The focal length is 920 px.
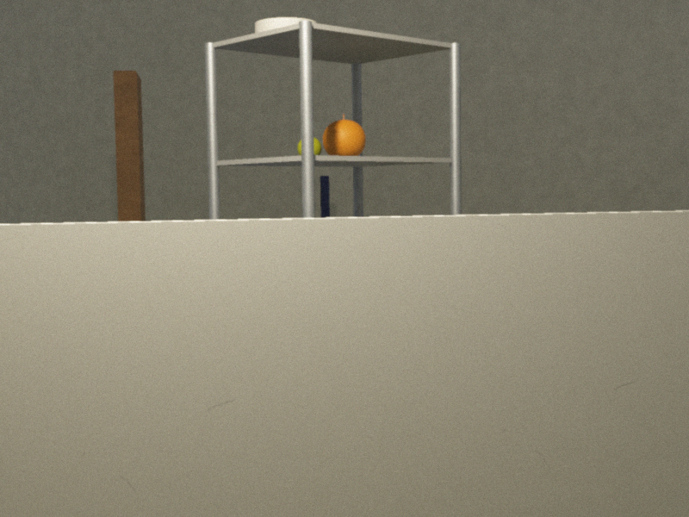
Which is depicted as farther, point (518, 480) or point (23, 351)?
point (518, 480)

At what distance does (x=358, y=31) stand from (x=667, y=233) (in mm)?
624

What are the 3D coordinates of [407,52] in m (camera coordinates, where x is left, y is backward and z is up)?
(-0.104, -1.509, 0.339)

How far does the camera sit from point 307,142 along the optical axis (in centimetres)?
126.8

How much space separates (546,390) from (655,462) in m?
0.133

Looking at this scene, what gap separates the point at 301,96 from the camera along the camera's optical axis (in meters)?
1.266

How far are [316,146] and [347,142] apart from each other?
0.058 meters

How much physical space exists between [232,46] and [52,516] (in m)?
0.838

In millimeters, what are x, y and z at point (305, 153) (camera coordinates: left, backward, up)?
(54, -1270, 145)

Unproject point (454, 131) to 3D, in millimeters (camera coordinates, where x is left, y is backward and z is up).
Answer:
(-177, -1477, 204)

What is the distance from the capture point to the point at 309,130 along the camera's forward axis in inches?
49.90

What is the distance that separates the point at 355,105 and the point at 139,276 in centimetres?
91.2

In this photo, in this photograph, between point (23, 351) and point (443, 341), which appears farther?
point (443, 341)

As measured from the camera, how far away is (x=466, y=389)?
851mm

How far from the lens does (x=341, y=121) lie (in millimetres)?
1478

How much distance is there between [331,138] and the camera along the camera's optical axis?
1.468 meters

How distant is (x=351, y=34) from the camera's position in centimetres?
132.7

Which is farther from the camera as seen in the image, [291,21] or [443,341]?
[291,21]

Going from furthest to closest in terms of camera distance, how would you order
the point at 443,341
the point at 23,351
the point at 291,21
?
1. the point at 291,21
2. the point at 443,341
3. the point at 23,351

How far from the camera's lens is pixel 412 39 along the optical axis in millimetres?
1410

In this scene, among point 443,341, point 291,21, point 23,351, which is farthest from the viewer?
point 291,21

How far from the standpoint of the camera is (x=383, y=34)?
136.7 centimetres

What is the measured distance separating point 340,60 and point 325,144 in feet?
0.652
